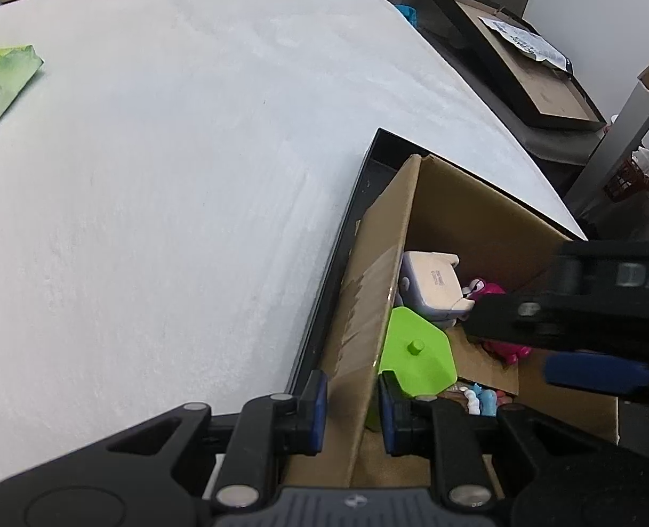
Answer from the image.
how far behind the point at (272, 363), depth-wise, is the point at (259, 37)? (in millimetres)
Around 187 millimeters.
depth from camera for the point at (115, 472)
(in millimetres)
Around 59 millimeters.
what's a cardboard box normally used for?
It's used for storing or shipping things.
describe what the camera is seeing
A black gripper is at the edge of an open cardboard box holding small colorful items, beside a white surface.
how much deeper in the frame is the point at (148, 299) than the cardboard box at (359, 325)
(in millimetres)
Around 51 millimeters.
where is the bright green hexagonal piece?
in the open cardboard box
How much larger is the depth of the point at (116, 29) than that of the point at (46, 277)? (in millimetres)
Around 147 millimeters.
